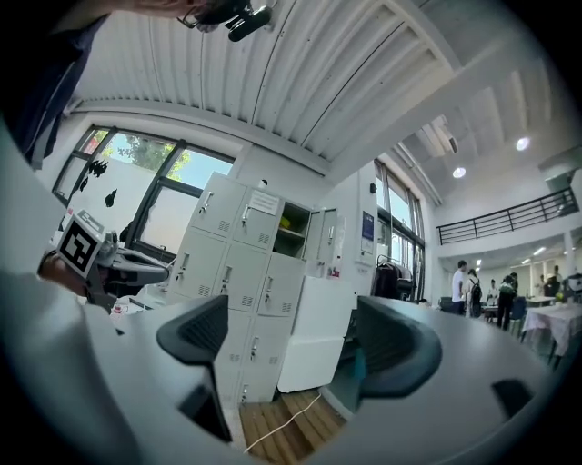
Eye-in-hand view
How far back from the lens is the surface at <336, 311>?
1.03m

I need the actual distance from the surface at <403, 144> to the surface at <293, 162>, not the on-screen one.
3.48m

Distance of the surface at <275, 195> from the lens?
1.08m

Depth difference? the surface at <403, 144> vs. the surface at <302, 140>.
1.11m

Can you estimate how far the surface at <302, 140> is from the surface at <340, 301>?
1.91m

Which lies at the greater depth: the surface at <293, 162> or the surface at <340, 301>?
the surface at <293, 162>

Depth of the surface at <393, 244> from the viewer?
2.80m

